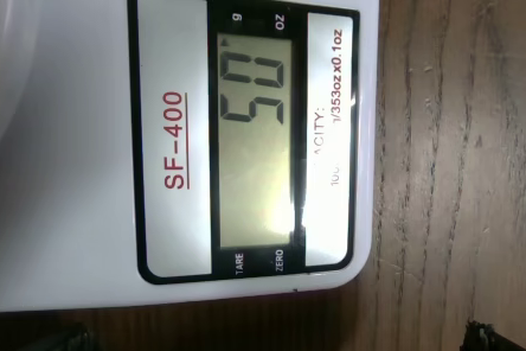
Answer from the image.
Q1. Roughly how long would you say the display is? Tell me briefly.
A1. Maybe 5.1 cm.

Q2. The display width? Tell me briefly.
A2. Roughly 1.8 cm.

